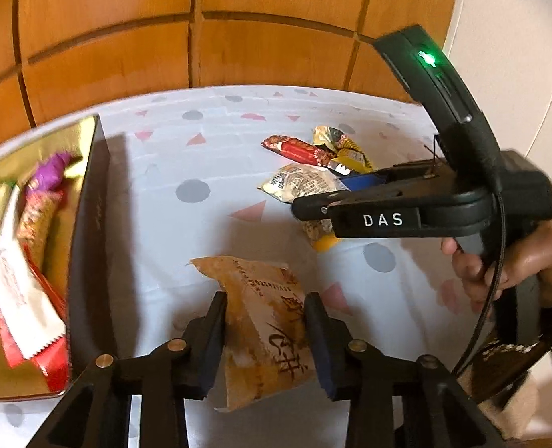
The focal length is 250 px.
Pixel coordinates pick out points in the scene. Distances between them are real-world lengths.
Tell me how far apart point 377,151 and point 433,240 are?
0.563ft

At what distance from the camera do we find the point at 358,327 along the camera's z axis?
149 millimetres

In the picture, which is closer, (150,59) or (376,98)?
(150,59)

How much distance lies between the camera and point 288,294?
0.121 m

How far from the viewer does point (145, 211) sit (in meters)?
0.187

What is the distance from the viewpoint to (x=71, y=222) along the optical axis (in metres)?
0.164

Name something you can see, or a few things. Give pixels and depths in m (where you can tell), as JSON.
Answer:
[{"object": "tan paper-look packet", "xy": [260, 314], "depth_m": 0.102}, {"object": "white packet", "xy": [28, 302]}]

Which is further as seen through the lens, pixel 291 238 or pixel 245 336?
pixel 291 238

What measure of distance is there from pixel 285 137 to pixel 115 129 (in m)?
0.241

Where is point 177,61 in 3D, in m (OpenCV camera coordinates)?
(-0.191, -0.328, 0.383)

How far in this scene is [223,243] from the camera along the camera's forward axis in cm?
17.9

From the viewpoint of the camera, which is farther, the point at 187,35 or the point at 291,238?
the point at 187,35

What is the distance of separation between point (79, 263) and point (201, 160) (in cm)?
17.4

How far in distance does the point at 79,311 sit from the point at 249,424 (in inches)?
4.13

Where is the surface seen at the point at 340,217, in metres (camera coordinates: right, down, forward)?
(0.033, -0.004, 0.124)

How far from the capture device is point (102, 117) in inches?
11.99

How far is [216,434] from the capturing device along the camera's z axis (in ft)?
0.302

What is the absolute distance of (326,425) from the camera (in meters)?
0.102
